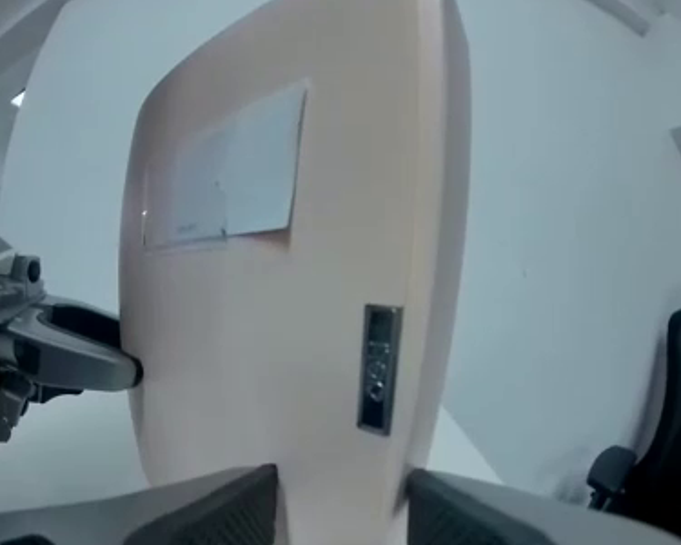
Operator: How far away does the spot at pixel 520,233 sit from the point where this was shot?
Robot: About 22.3 in from the camera.
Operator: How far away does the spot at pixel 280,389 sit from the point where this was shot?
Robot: About 3.6 in from the camera.
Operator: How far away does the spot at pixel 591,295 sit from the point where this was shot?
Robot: About 22.1 in from the camera.
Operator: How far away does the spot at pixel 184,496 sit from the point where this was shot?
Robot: About 2.1 in from the camera.
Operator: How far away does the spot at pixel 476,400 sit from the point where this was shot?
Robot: About 21.3 in from the camera.
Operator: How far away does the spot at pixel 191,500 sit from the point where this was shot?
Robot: About 2.0 in from the camera.
